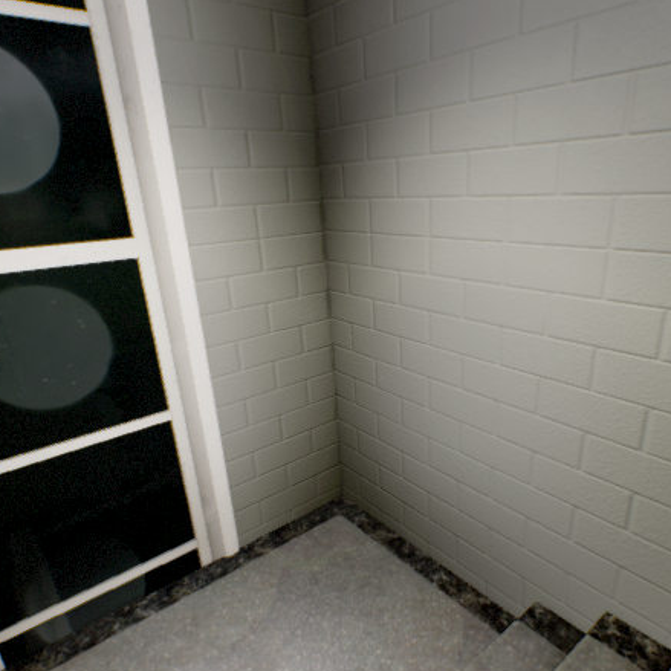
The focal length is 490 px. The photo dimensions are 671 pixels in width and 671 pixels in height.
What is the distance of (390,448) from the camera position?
274 centimetres

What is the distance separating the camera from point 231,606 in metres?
2.44

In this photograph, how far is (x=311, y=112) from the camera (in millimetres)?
2632

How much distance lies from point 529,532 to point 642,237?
131 cm

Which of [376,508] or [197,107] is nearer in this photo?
[197,107]

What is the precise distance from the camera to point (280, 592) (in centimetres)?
250

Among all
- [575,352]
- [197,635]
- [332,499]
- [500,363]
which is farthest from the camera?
[332,499]

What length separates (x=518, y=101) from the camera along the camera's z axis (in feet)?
5.65

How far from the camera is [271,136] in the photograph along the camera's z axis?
2527mm

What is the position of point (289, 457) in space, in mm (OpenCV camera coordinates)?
(-273, 758, 2962)

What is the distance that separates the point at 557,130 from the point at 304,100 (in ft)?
4.61

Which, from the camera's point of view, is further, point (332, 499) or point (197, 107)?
point (332, 499)

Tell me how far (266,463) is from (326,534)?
0.58m

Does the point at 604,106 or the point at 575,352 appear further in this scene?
the point at 575,352

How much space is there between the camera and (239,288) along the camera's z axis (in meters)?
2.57

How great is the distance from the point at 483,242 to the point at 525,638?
1655mm

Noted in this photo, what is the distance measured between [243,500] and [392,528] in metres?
0.91

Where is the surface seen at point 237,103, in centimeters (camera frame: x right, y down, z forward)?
(-44, -106, 240)

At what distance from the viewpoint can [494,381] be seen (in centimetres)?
204

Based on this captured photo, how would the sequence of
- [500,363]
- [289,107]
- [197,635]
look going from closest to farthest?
[500,363], [197,635], [289,107]

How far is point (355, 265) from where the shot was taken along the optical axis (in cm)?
264

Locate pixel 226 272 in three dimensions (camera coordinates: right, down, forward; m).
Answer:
(-0.53, -0.30, 2.51)

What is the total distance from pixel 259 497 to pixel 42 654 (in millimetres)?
1221
